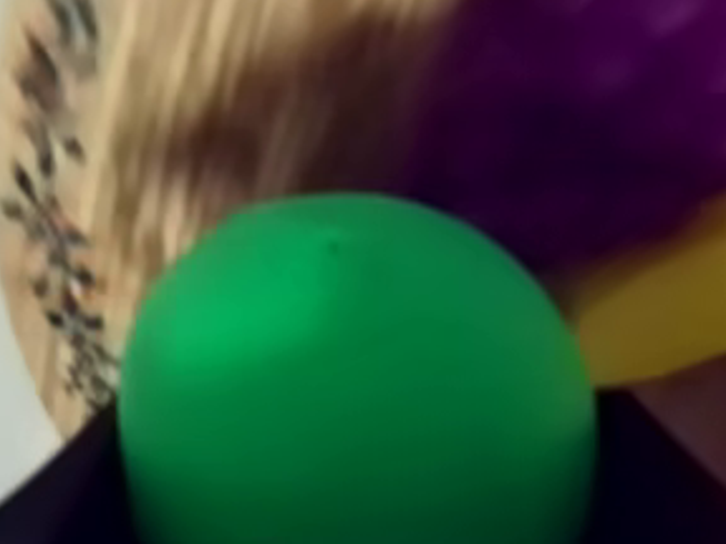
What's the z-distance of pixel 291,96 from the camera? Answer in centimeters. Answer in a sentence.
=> In this image, the depth of pixel 291,96 is roughly 24.2 centimeters.
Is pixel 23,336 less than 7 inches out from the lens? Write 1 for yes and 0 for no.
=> 0
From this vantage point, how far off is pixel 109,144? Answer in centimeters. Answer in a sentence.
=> From where the picture was taken, pixel 109,144 is about 25.8 centimeters away.
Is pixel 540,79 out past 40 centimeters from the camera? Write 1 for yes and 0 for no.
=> 0
